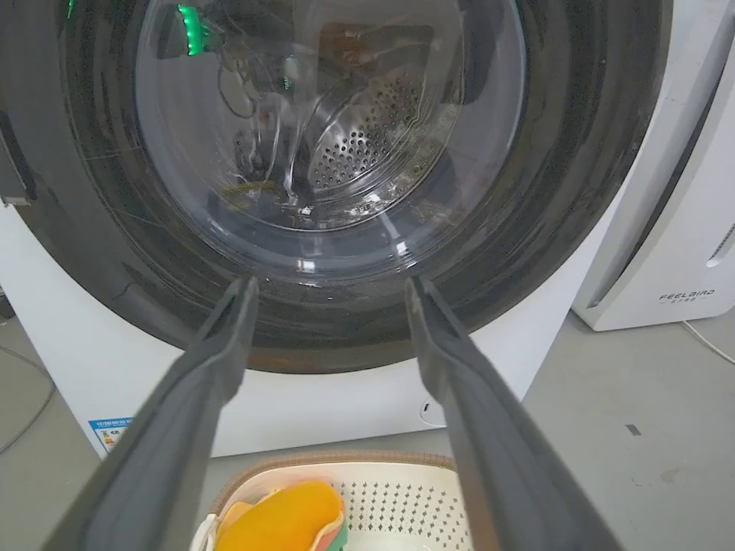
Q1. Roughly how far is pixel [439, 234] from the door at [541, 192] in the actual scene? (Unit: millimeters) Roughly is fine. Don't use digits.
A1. one hundred millimetres

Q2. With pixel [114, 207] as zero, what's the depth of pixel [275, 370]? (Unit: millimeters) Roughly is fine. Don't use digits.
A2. one hundred fifteen millimetres

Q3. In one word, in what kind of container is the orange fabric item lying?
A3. Basket

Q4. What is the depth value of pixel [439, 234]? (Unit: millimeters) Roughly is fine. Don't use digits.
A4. three hundred eighty-seven millimetres

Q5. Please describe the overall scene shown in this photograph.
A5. A white front-loading washing machine with a large, dark-rimmed round door stands on a grey floor. A light-coloured perforated basket holding an orange fabric item sits in front of it, and a white appliance stands to the right. Two grey gripper fingers extend into the view from the bottom.

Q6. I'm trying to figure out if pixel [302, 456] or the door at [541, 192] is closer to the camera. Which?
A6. the door at [541, 192]

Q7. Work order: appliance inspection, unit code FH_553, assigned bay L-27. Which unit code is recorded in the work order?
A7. The recorded unit code is FH_553.

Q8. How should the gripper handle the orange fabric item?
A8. It should pinch a fold of the fabric gently and lift it slowly so that it does not snag.

